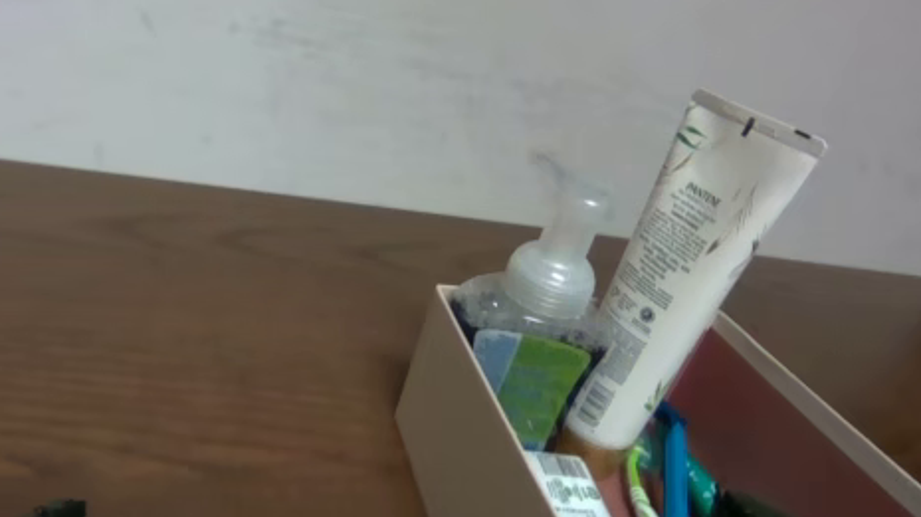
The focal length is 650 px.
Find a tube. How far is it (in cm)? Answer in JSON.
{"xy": [741, 159], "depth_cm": 28.5}
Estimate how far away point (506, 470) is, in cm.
24.6
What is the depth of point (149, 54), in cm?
52.4
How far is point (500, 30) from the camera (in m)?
0.571
